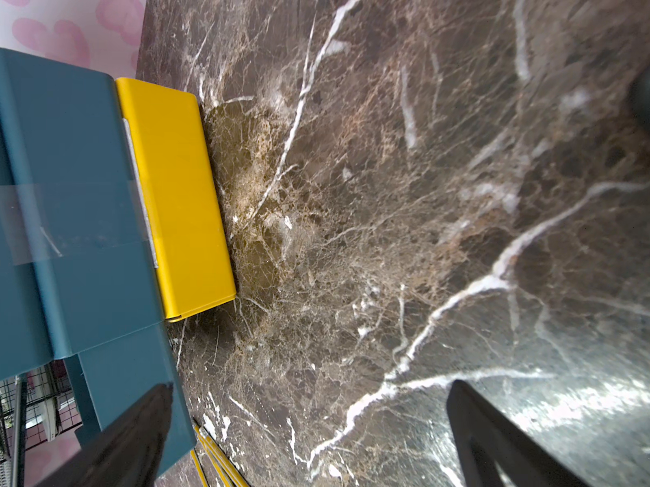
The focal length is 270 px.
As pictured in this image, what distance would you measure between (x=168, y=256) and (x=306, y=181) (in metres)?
0.132

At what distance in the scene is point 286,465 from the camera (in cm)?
28.6

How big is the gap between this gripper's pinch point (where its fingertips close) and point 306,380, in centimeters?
16.6

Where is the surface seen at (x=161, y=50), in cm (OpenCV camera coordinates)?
(-20.1, -22.0, 31.9)

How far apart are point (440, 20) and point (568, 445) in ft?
0.672

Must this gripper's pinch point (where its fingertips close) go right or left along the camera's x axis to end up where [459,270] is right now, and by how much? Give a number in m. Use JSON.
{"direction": "right", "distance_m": 0.081}

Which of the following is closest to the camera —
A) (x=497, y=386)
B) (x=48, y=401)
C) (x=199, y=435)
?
(x=497, y=386)

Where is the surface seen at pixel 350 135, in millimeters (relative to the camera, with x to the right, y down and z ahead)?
(16, -67, 184)

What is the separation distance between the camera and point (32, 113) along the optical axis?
176mm

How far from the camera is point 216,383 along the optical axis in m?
0.357

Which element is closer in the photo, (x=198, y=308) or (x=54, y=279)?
(x=54, y=279)

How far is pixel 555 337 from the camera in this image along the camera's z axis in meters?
0.137

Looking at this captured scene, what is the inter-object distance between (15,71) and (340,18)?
0.225m

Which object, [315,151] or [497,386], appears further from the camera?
[315,151]

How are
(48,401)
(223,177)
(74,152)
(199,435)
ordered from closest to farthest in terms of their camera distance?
(74,152)
(223,177)
(48,401)
(199,435)

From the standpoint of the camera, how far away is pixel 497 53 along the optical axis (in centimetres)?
13.4

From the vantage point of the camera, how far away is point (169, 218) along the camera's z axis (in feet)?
0.755

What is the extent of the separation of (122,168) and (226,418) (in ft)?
1.031

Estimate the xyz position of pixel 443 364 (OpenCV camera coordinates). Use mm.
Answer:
(71, 68, 171)

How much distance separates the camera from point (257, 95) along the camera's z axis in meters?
0.230

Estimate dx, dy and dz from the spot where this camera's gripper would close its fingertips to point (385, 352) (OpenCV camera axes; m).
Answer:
(0.048, 0.020, 0.099)

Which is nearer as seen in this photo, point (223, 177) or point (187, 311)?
point (187, 311)

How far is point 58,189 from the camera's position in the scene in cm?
17.8

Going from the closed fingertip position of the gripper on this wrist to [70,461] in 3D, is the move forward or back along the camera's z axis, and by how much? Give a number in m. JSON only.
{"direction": "back", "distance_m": 0.035}

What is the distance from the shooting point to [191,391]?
41.7cm

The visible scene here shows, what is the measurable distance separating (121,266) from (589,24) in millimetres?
287

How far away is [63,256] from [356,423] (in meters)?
0.242
